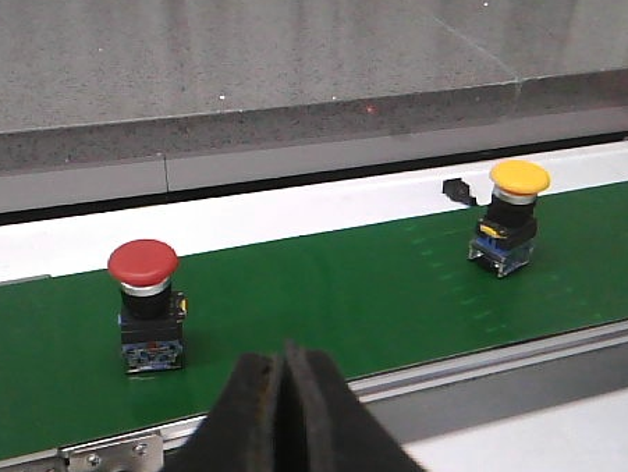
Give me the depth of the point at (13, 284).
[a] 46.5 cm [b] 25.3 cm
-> a
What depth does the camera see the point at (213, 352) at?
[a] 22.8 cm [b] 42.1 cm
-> b
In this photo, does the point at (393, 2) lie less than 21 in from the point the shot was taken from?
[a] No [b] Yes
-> a
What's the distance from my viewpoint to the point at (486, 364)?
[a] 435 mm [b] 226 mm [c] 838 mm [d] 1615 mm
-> a
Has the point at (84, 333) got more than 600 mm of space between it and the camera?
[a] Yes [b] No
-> b
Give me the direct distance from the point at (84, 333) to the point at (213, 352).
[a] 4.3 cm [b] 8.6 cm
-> b
